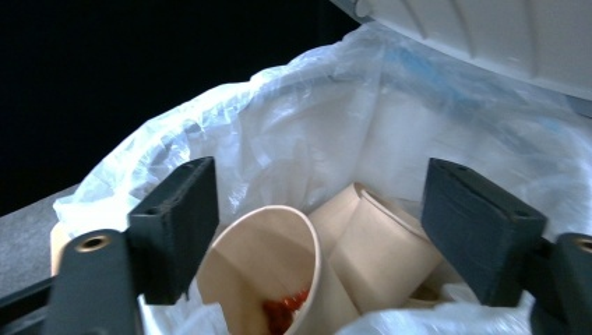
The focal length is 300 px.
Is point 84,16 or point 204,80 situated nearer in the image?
point 84,16

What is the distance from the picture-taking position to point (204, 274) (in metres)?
0.158

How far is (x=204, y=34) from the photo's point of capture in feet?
2.740

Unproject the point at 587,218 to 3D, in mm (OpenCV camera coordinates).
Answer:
(113, 20, 116)

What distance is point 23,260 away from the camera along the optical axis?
37.12 inches

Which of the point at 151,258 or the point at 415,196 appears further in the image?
the point at 415,196

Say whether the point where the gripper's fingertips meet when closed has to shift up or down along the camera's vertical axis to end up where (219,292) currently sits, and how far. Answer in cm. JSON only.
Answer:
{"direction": "down", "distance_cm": 6.2}

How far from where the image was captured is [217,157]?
0.649ft

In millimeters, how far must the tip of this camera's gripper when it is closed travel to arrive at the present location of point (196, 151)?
101

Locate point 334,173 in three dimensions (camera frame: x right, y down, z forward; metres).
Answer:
(0.036, 0.006, 0.278)

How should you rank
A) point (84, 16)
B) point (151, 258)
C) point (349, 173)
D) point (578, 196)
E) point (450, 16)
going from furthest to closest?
1. point (84, 16)
2. point (349, 173)
3. point (450, 16)
4. point (578, 196)
5. point (151, 258)

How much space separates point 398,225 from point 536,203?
68 mm

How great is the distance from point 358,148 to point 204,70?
2.496ft

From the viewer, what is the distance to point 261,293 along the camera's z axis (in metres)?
0.192

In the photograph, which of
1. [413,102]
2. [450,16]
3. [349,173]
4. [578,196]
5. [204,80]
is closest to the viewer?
[578,196]

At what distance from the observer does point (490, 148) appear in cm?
17.2

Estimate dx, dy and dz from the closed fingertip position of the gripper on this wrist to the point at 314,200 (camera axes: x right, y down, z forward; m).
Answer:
(0.009, 0.024, 0.167)

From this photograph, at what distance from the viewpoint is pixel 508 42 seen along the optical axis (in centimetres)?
13.5

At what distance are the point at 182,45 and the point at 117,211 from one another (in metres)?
0.806

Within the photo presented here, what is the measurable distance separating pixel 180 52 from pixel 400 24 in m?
0.783

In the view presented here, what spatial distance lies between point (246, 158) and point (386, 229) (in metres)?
0.104

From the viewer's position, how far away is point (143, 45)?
0.783 meters

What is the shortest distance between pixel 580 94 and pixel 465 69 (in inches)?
2.14

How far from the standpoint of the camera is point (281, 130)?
0.229m

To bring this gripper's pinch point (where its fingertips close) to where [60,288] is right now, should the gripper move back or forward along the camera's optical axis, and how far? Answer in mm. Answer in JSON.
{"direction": "back", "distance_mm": 57}

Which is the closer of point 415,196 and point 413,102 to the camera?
point 413,102

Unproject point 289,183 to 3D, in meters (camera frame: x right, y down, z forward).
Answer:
(-0.005, 0.013, 0.252)
